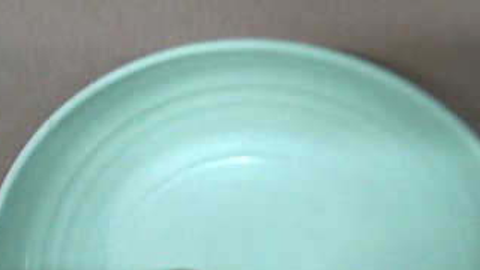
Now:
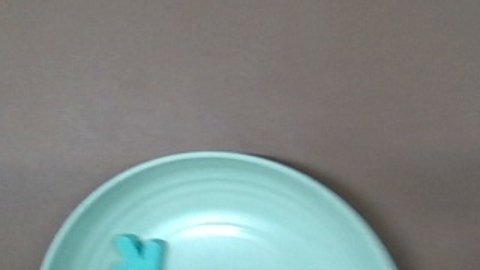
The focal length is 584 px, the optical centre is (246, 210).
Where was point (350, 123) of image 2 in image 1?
[469, 2]
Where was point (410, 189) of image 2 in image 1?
out of view
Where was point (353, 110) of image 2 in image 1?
out of view
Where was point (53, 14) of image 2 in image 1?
out of view
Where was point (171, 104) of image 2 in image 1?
out of view
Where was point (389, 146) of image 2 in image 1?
out of view
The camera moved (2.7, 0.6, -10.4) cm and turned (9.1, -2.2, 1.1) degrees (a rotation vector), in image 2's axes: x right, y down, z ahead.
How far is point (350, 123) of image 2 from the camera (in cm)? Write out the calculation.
Match in image 1: (469, 2)
Lens distortion: small
With the camera's turn undone = (469, 2) rotated by (-9.1, 2.2, -1.1) degrees = (482, 95)
Disparity in x = 482 - 350 = 132 px
Pixels from centre = 482 - 246 = 236 px
Depth = (focal length · move right - pixels from centre · move ahead) / disparity = (584 · 2.7 - 236 · (-10.4)) / 132 = (1576.8 - (-2454.4)) / 132 = 4031.2 / 132 = 30.5 cm
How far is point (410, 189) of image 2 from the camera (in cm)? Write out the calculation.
Match in image 1: out of view, so can't triangulate
Depth ≈ 29.8 cm
